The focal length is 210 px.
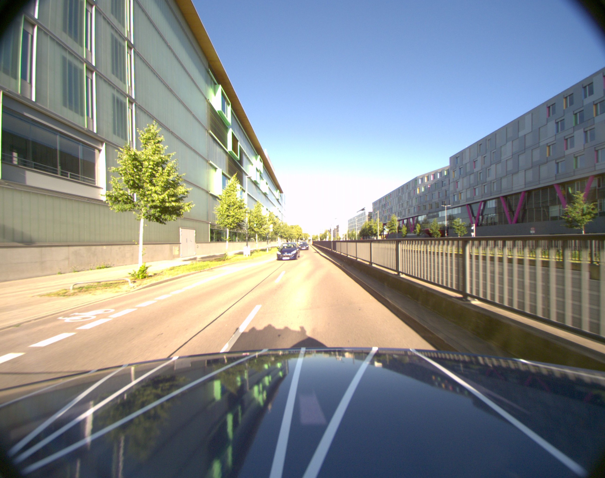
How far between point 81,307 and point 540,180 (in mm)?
65533

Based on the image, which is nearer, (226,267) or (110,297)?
(110,297)

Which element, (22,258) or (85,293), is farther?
(22,258)

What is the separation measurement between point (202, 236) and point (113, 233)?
34.4 feet

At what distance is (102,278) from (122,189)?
4.30 meters

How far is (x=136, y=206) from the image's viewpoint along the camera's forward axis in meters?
9.40

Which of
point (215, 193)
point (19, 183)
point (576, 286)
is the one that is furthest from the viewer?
point (215, 193)

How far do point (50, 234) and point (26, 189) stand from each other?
2012mm

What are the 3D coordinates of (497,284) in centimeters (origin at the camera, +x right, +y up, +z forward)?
(1047, -231, 1145)

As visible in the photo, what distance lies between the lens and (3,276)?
315 inches

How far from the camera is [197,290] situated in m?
7.91

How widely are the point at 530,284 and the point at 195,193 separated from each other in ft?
84.7

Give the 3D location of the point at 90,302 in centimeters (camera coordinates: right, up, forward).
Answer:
(-644, -186, 643)

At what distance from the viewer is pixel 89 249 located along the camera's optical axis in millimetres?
11168

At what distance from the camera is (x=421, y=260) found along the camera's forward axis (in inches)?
183

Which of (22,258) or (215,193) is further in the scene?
(215,193)

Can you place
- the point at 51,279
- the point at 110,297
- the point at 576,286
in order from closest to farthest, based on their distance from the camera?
1. the point at 110,297
2. the point at 576,286
3. the point at 51,279

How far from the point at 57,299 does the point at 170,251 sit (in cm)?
1188

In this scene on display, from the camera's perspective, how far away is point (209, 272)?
12.8 m

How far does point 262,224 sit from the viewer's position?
27467 mm

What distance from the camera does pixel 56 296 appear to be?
6887 mm

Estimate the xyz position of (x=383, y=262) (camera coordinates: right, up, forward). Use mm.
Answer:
(2525, -674, 6694)

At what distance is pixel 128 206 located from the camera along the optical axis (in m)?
9.49
